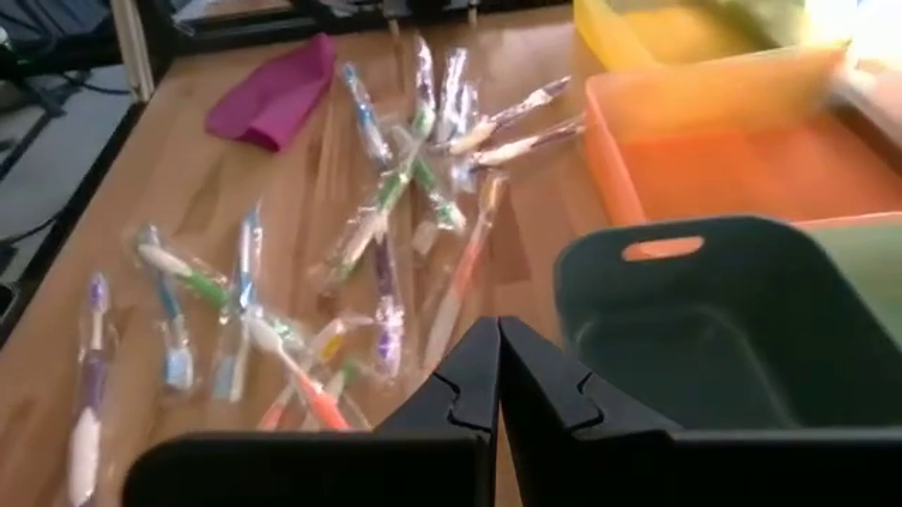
- If this photo were rotated 180 degrees, would the orange bin located at column 722, row 138 end up right of centre?
- no
- Which way does the orange bin located at column 722, row 138 travel if it's shoved outward, away from the photo's middle, right or left?
- right
